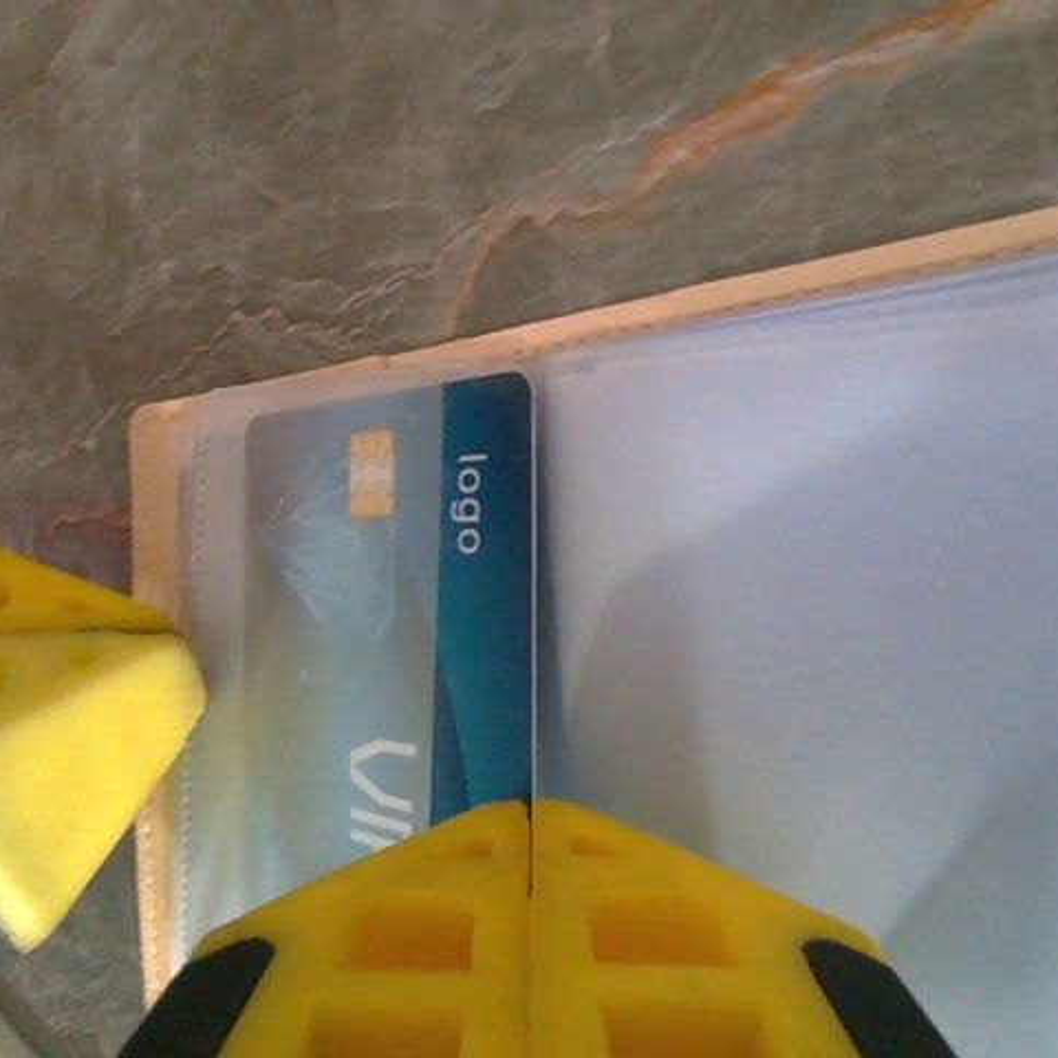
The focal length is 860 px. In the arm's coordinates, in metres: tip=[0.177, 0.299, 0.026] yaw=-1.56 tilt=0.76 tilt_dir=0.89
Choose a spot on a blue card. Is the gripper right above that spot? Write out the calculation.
Blue card: pixel (384, 640)
Spot straight below the gripper: (579, 825)
Offset right in the image ≈ -0.028 m
Offset up in the image ≈ 0.019 m
Image right, in the arm's axes = (cos(yaw), sin(yaw)) = (cos(-1.56), sin(-1.56)) = (0.011, -1.000)
Image up, in the arm's axes = (-sin(yaw), cos(yaw)) = (1.000, 0.011)
Move = offset right × image right + offset up × image up = -0.028 × (0.011, -1.000) + 0.019 × (1.000, 0.011) = (0.019, 0.028) m
Goal = tip + move = (0.177, 0.299) + (0.019, 0.028) = (0.196, 0.327) m
Distance to move = √(0.019² + 0.028²) = 0.034 m
Lined up (within 0.02 m)? 0.034 ≥ 0.02, so no
